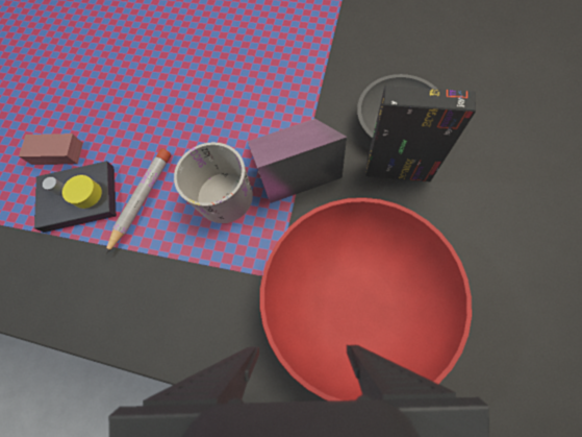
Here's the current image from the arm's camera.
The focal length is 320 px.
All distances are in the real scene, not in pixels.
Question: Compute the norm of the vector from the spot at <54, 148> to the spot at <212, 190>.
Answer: 6.8 inches.

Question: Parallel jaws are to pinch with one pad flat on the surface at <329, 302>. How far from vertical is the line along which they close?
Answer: 0 deg.

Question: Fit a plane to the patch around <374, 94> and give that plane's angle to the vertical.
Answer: 36 deg.

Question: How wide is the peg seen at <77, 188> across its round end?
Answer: 1.2 inches.

